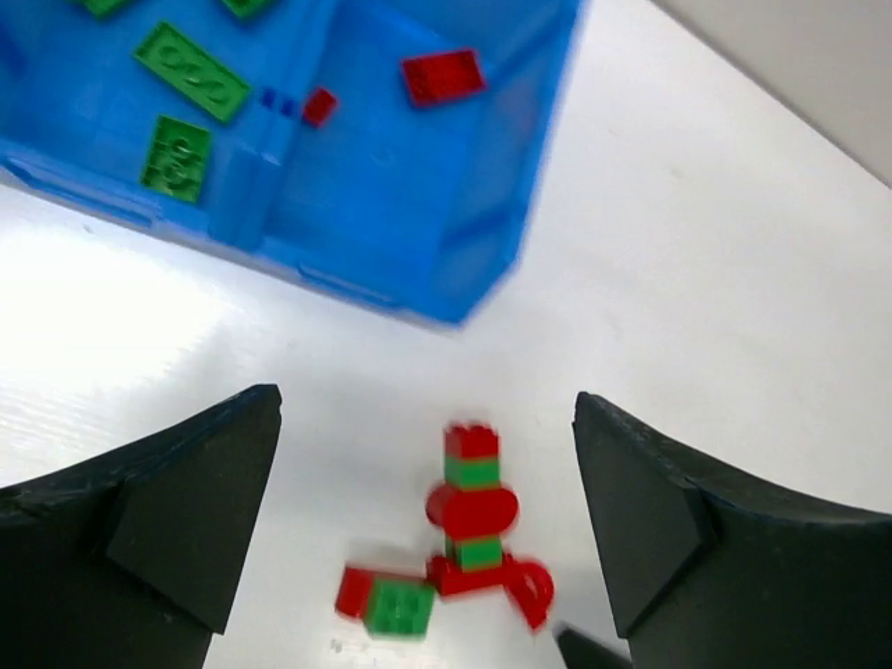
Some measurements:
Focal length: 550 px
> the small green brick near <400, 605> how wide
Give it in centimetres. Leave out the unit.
4.5
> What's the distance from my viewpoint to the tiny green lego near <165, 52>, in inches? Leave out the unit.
13.3
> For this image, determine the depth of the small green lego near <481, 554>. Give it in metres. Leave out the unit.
0.393
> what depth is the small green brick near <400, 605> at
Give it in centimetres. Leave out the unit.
36.2
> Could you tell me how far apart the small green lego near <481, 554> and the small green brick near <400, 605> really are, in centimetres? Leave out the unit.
6.8
